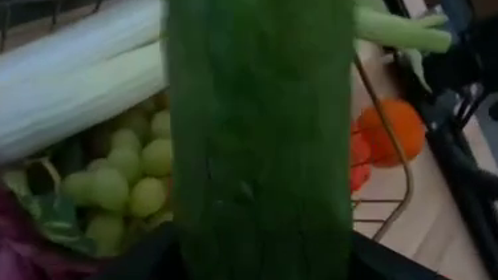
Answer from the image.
Which way, up or down in the wrist camera picture, should the jaws move so they point straight at the green cucumber at [252, 124]?
Answer:
Looks like up.
Is the point at [60, 85] leftwards compared to the claw?
Answer:
Yes
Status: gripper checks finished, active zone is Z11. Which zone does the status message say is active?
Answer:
The active zone is Z11.
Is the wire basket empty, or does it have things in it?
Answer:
The wire basket has produce in it.
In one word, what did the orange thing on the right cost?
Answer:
Unknown
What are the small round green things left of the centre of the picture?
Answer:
Green grapes
